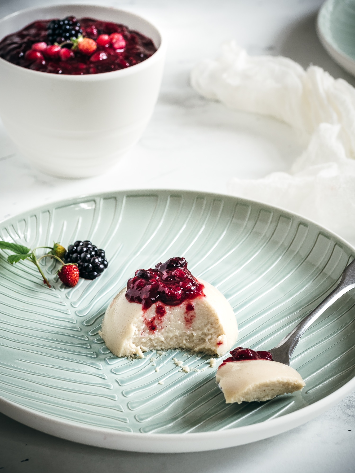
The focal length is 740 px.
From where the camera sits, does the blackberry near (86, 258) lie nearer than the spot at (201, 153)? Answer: yes
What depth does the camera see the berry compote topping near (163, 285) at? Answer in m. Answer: about 0.426m
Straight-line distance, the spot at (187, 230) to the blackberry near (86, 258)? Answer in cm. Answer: about 7.5cm
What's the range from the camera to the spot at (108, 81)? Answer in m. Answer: about 0.487m
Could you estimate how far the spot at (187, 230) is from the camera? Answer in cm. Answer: about 49.5cm
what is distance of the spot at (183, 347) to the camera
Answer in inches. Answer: about 16.9in
